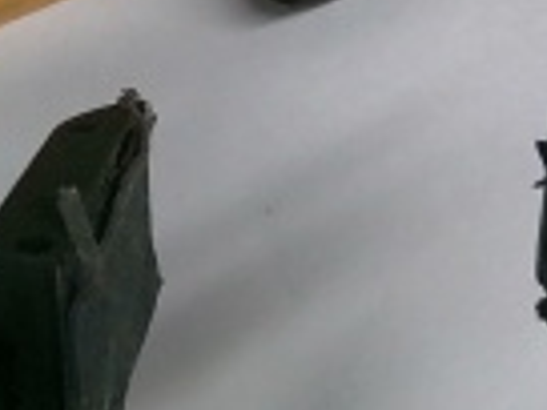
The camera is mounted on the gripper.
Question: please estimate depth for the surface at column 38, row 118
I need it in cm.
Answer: Approximately 17.5 cm.

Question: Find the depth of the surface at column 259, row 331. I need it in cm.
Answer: I'd estimate 16.9 cm.

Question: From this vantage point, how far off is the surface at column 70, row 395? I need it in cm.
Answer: Its depth is about 7.8 cm.

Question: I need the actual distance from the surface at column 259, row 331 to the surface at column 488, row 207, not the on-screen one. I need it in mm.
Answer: It's about 57 mm.

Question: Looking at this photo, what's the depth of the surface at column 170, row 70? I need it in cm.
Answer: The surface at column 170, row 70 sits about 18.5 cm away.

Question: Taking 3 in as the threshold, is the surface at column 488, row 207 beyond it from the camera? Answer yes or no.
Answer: Yes

